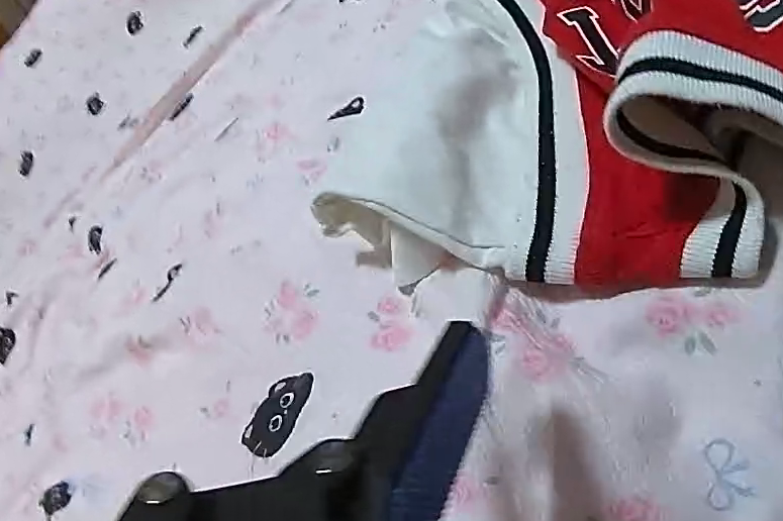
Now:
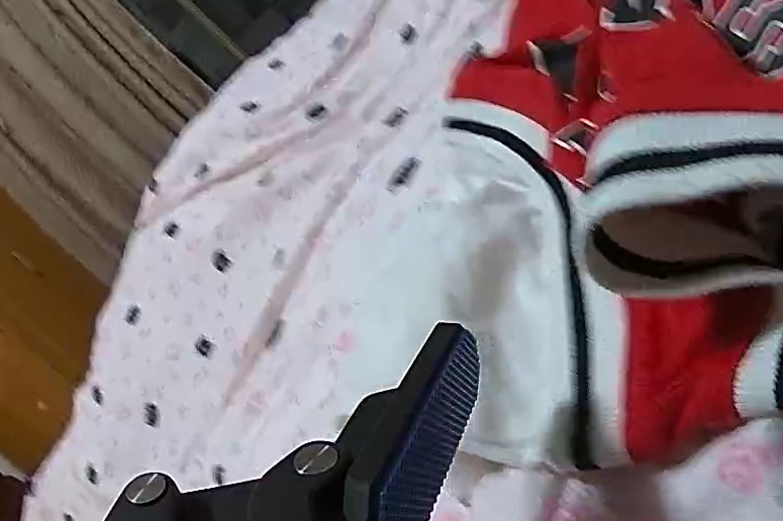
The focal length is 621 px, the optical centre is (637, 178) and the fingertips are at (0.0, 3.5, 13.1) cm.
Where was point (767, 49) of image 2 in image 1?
[757, 8]
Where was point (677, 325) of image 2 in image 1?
[635, 186]
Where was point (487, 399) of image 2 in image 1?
[455, 206]
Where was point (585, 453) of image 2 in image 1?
[537, 269]
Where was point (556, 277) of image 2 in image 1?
[529, 125]
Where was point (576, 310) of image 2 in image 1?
[543, 156]
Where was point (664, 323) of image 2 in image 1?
[623, 181]
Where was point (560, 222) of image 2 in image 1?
[538, 81]
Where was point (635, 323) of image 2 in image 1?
[599, 175]
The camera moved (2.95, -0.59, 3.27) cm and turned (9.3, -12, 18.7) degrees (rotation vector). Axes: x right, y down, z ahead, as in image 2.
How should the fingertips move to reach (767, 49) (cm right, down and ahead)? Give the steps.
Same point in image 1: (757, 8)
Lens distortion: small
Corrected for the turn = (757, 8) rotated by (-9.3, 12, -18.7) degrees = (843, 54)
Shift in x = 843 - 767 = 76 px
Pixels from centre = 843 - 637 = 206 px
Depth = (focal length · move right - pixels from centre · move ahead) / shift = (621 · 2.95 - 206 · 3.27) / 76 = (1831.95 - 673.62) / 76 = 1158.33 / 76 = 15.2 cm
Right of the camera ≈ 3.3 cm
Down from the camera ≈ -3.3 cm
From the fingertips = (right, down, depth) - fingertips = (3.3, -3.3, 15.2) - (0.0, 3.5, 13.1) = (3.3, -6.8, 2.1) cm
Between the fingers? no
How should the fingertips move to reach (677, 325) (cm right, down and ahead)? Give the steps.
Same point in image 1: (635, 186)
Lens distortion: small
Corrected for the turn = (635, 186) rotated by (-9.3, 12, -18.7) degrees = (785, 266)
Shift in x = 785 - 677 = 108 px
Pixels from centre = 785 - 637 = 148 px
Depth = (focal length · move right - pixels from centre · move ahead) / shift = (621 · 2.95 - 148 · 3.27) / 108 = (1831.95 - 483.96) / 108 = 1347.99 / 108 = 12.5 cm
Right of the camera = (x - centre x) · depth / focal length = (677 - 637) · 12.5 / 621 = 0.8 cm
Down from the camera = (y - centre y) · depth / focal length = (325 - 178) · 12.5 / 621 = 3.0 cm
From the fingertips = (right, down, depth) - fingertips = (0.8, 3.0, 12.5) - (0.0, 3.5, 13.1) = (0.8, -0.5, -0.6) cm
Between the fingers? yes
